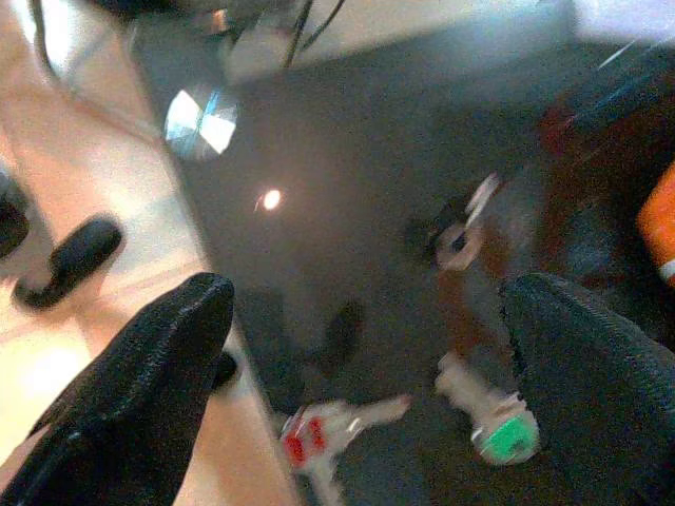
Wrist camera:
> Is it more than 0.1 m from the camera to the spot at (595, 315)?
no
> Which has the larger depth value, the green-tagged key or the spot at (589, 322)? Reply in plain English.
The green-tagged key is farther.
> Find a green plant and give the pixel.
This photo doesn't show any green plant.
